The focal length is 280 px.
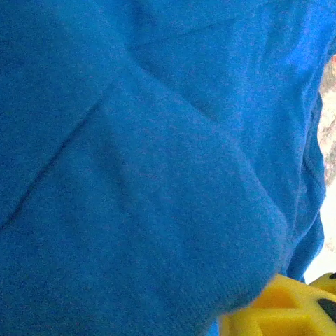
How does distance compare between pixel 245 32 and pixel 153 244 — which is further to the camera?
pixel 245 32

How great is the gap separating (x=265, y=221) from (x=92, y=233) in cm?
4.0

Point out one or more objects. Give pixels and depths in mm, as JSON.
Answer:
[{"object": "blue cloth", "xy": [133, 140], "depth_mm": 67}]

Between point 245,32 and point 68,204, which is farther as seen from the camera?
point 245,32

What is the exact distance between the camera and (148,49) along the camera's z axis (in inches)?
3.15

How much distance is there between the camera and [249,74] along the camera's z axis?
0.107 metres

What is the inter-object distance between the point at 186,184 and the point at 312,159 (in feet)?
0.590

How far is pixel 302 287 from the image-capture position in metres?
0.065

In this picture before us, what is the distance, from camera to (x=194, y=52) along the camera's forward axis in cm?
8.8

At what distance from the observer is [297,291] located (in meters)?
0.064

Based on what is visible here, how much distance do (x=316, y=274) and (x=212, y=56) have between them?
0.303m

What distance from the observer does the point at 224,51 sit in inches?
3.72

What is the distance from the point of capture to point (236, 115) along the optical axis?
0.332 ft

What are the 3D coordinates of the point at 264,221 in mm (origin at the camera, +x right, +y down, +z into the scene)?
(23, 13, 66)

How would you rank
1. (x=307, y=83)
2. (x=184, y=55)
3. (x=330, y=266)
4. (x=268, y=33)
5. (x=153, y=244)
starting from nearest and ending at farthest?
(x=153, y=244) → (x=184, y=55) → (x=268, y=33) → (x=307, y=83) → (x=330, y=266)

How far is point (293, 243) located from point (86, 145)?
0.595ft

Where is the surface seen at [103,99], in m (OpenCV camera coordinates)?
(-0.015, -0.016, 0.066)

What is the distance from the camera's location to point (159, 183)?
0.218 feet
